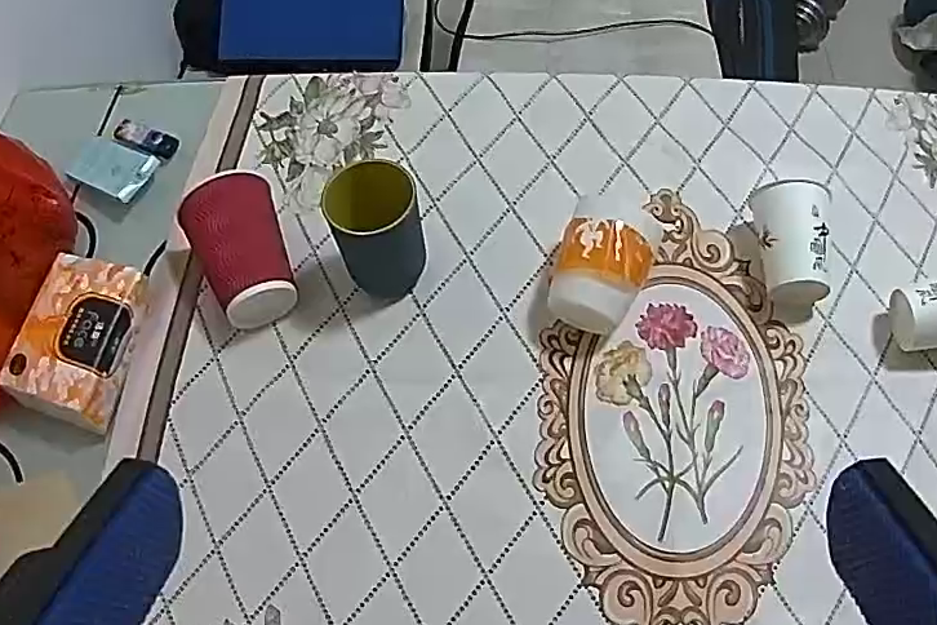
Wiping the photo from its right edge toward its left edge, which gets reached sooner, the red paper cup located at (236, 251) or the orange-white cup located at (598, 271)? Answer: the orange-white cup
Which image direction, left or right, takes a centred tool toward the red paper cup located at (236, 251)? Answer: left
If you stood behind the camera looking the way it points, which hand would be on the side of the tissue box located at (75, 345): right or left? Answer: left
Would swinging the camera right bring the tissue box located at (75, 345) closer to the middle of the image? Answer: no
